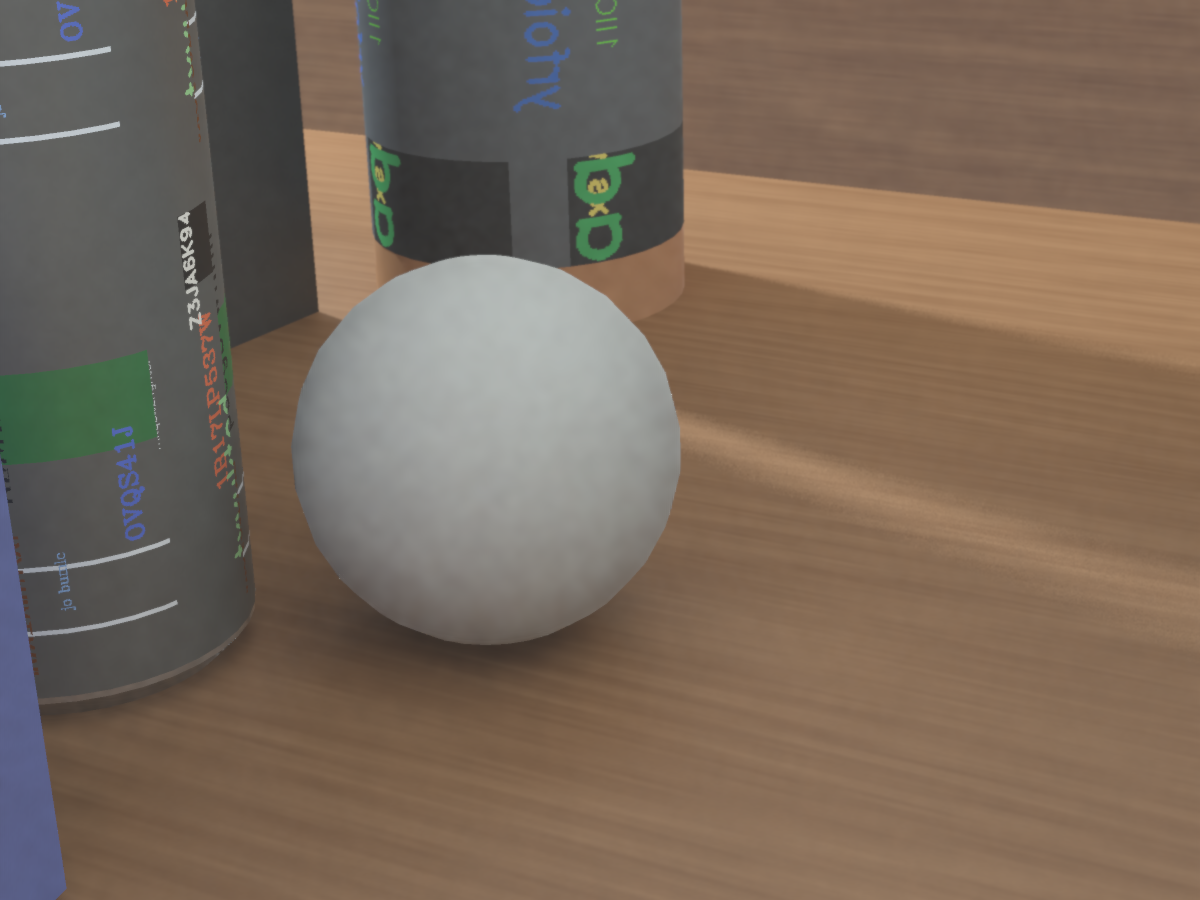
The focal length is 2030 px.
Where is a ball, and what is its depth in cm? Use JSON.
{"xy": [486, 450], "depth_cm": 27.0}
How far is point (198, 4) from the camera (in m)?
0.401
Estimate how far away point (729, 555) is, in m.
0.329
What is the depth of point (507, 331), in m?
0.275
